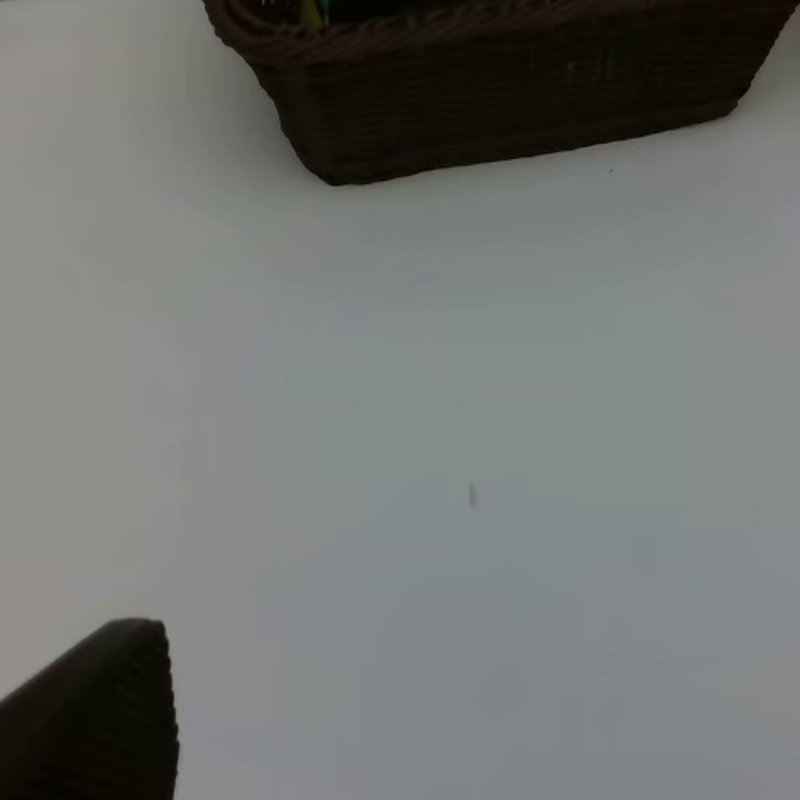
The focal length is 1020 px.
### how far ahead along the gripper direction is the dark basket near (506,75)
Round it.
16 inches

